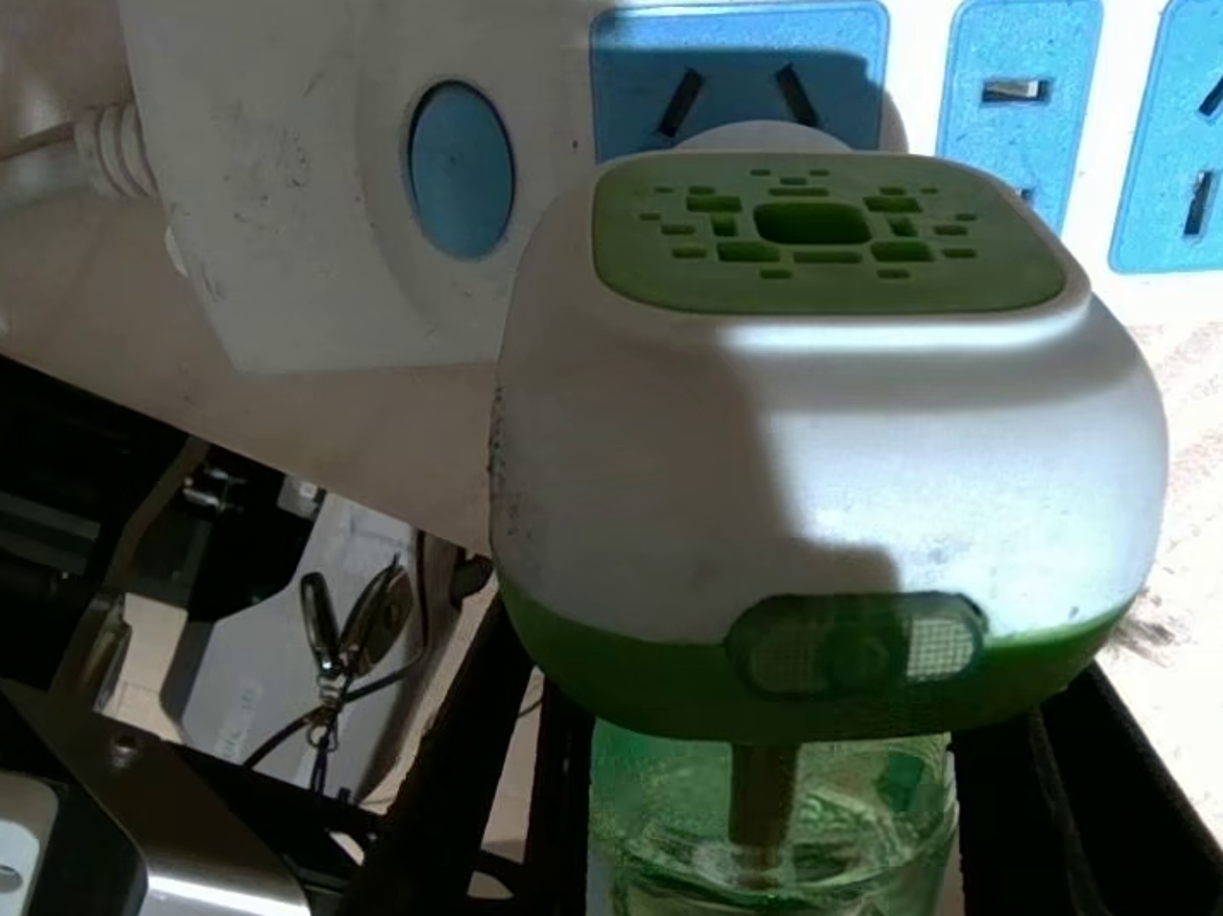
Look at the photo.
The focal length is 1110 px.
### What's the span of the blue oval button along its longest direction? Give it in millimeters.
roughly 24 millimeters

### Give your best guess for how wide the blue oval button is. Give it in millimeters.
roughly 15 millimeters

